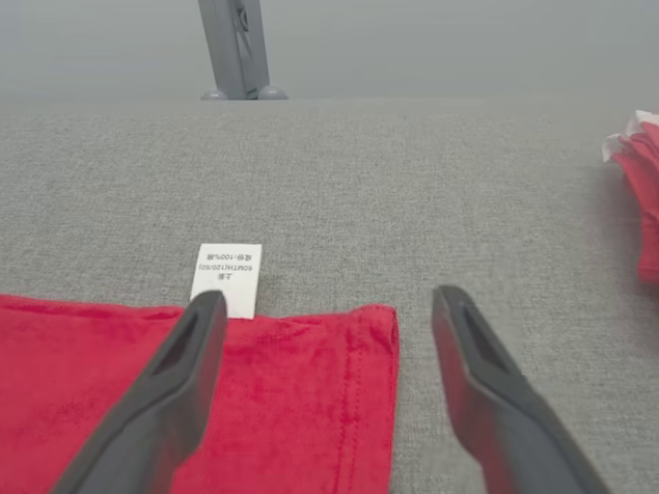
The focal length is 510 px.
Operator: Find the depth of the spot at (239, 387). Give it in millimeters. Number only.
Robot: 188
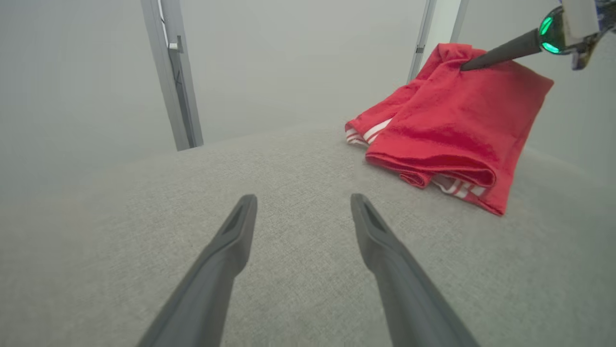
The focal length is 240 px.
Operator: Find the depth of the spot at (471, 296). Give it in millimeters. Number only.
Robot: 157
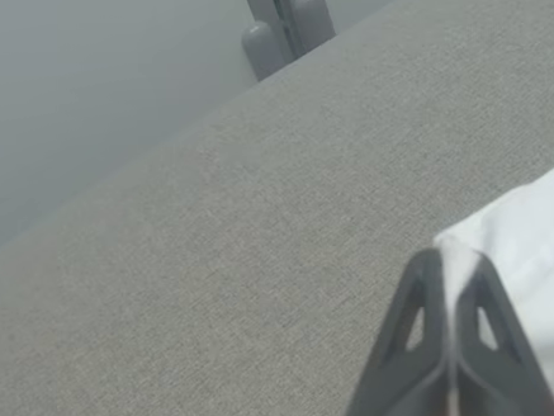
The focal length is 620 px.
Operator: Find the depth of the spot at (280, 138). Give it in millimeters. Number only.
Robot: 411
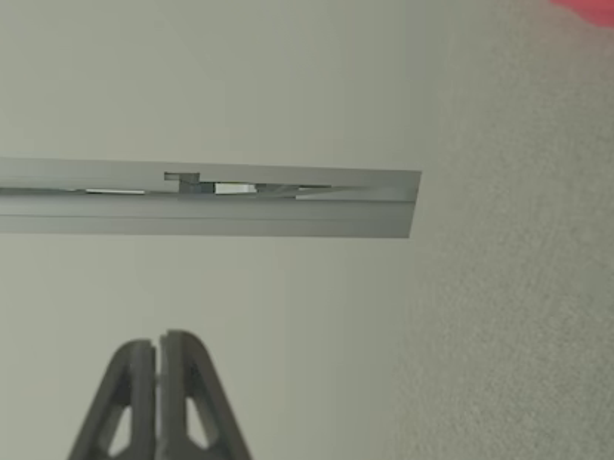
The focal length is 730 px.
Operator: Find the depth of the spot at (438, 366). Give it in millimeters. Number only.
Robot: 388
